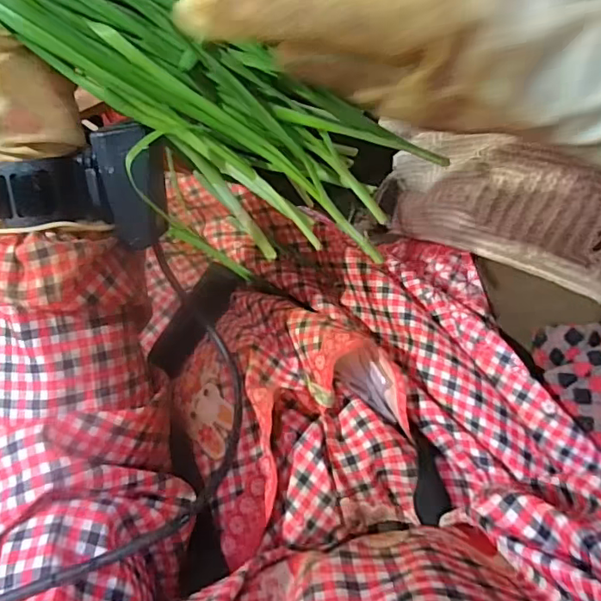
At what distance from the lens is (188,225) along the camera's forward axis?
0.484 m

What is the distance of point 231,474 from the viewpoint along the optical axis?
358 millimetres

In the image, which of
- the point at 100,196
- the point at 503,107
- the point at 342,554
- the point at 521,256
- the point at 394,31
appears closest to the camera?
the point at 394,31

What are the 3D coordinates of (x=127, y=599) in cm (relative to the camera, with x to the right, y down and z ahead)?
(-7.7, 12.8, 24.6)

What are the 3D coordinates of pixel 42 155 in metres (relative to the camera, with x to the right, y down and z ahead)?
(-0.138, -0.078, 0.258)

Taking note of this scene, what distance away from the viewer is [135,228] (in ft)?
0.931

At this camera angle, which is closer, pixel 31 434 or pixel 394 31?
pixel 394 31

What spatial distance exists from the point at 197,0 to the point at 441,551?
252 mm

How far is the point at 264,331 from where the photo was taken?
417 mm

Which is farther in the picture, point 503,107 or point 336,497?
point 336,497

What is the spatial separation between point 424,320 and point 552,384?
0.099m

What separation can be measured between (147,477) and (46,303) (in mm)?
104

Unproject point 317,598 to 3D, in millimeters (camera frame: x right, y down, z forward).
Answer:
(5, 112, 223)

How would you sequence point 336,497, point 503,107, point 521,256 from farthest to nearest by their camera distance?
point 521,256 → point 336,497 → point 503,107

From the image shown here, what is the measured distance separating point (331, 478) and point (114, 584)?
5.79 inches

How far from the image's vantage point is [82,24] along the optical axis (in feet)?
0.743

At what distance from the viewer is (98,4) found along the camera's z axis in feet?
0.736

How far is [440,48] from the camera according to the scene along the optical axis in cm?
16.9

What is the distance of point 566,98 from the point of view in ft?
0.621

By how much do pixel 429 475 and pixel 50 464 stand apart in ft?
0.722

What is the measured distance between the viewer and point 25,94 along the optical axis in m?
0.245

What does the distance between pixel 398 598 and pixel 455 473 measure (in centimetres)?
17.4
